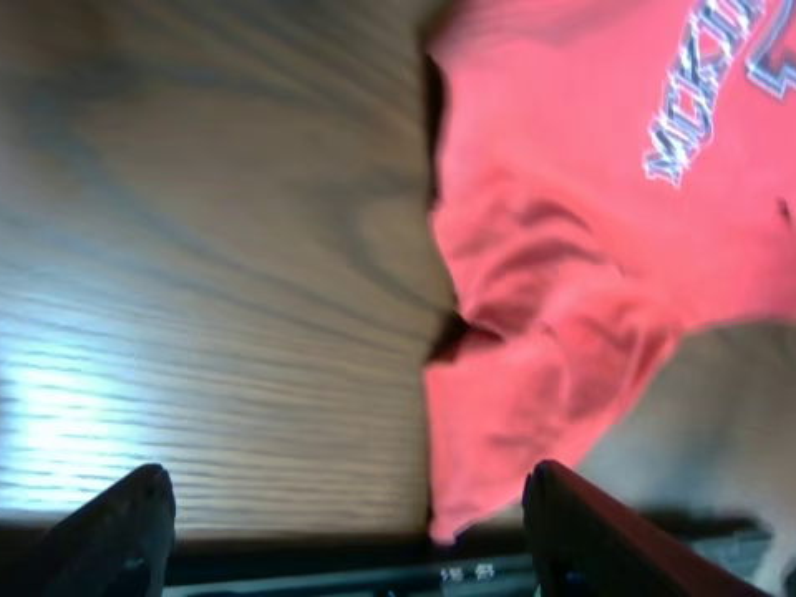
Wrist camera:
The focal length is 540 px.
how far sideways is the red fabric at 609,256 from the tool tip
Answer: Right 6.0 in
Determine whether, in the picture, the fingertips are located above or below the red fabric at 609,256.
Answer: Below
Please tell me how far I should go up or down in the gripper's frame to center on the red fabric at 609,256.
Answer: Down 1.7 in
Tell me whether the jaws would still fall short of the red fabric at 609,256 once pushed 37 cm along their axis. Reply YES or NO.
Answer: NO
